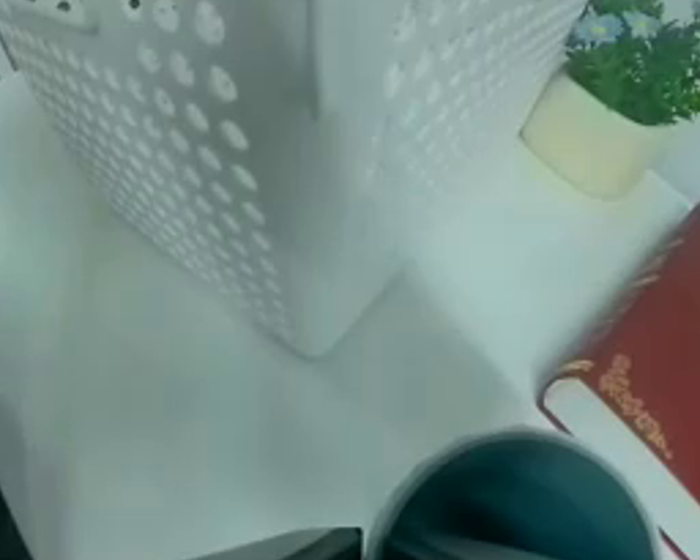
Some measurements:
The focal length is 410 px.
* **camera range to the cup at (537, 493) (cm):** 11.4
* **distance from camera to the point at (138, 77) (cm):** 11.6
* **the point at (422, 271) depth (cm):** 27.3
